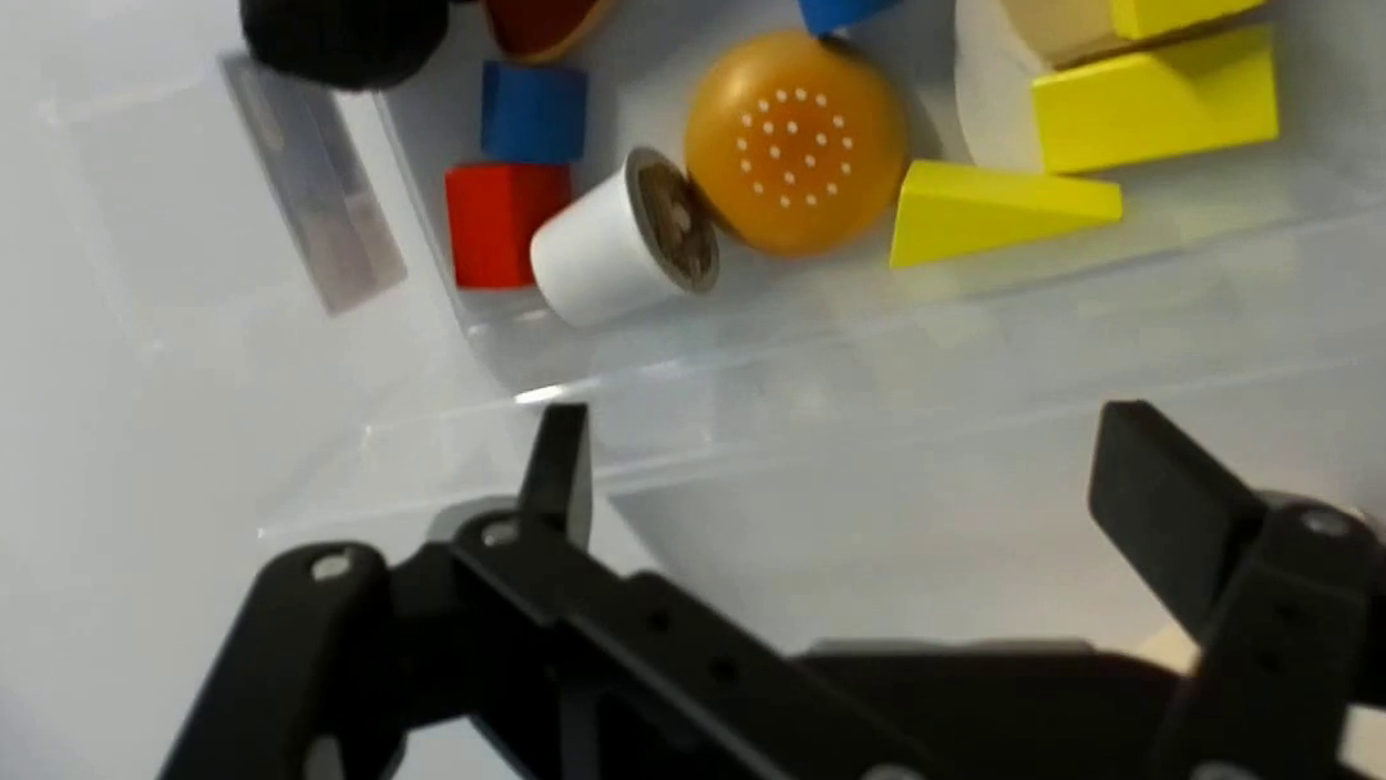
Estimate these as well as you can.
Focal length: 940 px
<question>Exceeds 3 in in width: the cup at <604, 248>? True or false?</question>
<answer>False.</answer>
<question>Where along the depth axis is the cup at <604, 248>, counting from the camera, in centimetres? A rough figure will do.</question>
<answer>Around 29 cm.</answer>
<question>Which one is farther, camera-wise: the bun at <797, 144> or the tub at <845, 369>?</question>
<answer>The tub.</answer>
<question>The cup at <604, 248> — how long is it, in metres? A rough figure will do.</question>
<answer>Around 0.06 m.</answer>
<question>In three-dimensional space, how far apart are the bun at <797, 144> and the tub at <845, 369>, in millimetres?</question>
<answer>Around 89 mm.</answer>
